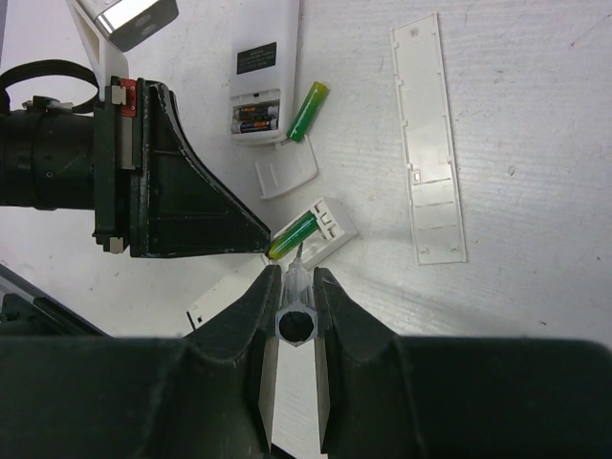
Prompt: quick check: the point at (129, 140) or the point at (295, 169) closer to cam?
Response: The nearer one is the point at (129, 140).

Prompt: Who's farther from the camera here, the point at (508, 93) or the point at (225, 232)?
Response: The point at (225, 232) is farther.

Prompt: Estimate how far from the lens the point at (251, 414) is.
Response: The camera is 61 millimeters from the point at (251, 414).

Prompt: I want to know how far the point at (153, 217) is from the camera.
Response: I'd say 219 millimeters.

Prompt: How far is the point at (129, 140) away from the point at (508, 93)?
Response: approx 208 millimeters

